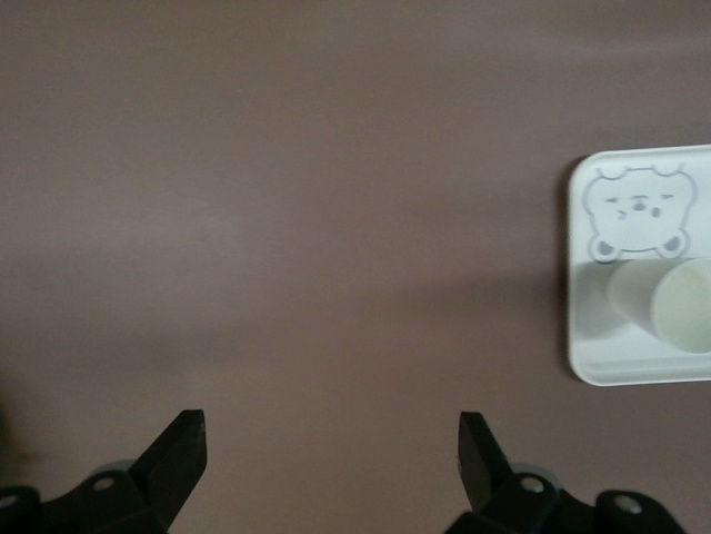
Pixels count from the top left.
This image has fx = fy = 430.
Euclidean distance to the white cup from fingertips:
296 mm.
